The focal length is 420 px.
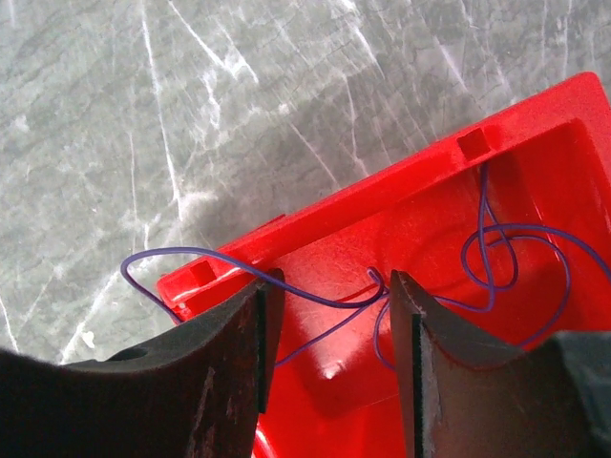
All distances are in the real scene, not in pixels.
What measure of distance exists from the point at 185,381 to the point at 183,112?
165 mm

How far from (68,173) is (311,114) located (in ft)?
0.438

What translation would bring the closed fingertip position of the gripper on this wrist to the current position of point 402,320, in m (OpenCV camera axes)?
(0.016, 0.008, -0.034)

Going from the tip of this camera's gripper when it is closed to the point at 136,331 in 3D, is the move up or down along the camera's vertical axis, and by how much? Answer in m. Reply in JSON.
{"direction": "down", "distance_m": 0.039}

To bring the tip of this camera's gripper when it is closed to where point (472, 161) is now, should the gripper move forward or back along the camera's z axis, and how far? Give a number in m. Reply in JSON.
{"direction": "back", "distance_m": 0.041}

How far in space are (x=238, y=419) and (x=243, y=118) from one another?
0.467ft

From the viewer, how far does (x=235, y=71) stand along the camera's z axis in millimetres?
198

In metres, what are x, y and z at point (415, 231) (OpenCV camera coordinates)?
(0.052, 0.001, 0.191)

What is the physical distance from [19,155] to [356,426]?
8.91 inches

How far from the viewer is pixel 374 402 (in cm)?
21.6

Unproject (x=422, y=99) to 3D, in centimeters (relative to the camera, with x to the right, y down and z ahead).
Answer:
(5.2, -5.8, 18.0)

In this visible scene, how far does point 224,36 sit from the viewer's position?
7.70 inches

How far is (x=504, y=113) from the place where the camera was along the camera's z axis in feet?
0.342

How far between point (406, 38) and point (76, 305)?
0.736 ft

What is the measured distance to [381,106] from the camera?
0.185m

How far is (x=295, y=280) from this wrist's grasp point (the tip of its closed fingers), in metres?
0.064

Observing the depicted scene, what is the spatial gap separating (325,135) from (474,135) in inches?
3.79

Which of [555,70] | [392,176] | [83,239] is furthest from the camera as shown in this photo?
[83,239]

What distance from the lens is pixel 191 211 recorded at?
218 mm

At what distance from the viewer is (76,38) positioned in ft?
0.698

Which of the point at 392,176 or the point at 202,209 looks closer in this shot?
the point at 392,176

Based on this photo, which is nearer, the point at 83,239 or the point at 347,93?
the point at 347,93

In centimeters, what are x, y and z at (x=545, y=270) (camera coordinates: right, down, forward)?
(11.1, 1.9, 18.0)

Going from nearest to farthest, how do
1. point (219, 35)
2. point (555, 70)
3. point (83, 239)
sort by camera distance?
point (555, 70) → point (219, 35) → point (83, 239)

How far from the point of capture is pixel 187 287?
13.7 cm

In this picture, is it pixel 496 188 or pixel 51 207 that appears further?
pixel 51 207

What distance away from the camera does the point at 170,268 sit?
22.8 cm
